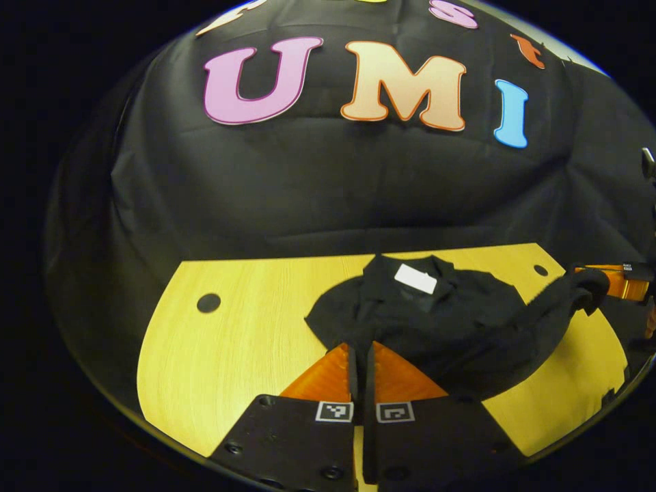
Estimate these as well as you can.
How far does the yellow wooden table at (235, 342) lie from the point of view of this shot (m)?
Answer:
0.289 m.
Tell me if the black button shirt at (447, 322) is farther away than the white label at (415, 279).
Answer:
No.
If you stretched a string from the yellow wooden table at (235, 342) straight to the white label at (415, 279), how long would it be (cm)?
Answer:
36.9 cm.
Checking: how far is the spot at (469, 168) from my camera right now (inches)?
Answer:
19.8 in.
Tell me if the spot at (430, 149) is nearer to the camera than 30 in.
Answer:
Yes.
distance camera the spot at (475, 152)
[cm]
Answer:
46.6 cm.
